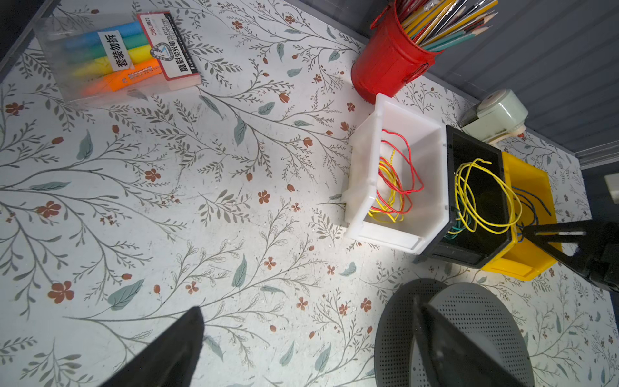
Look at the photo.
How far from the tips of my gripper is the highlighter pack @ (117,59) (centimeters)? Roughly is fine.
33
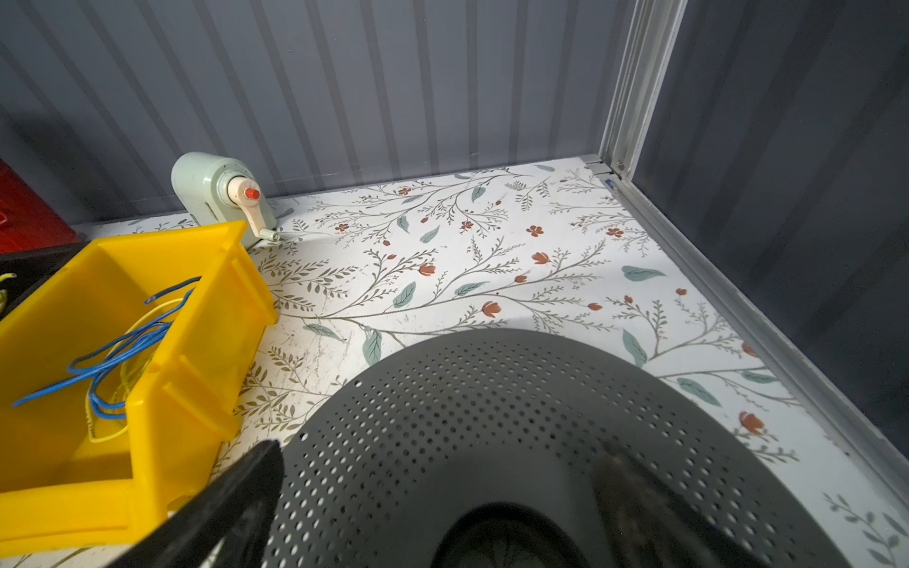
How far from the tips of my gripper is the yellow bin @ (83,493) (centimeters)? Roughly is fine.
18
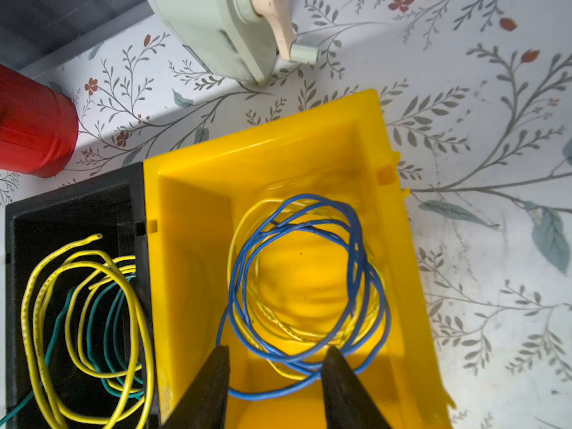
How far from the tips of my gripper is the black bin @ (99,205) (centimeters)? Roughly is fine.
15
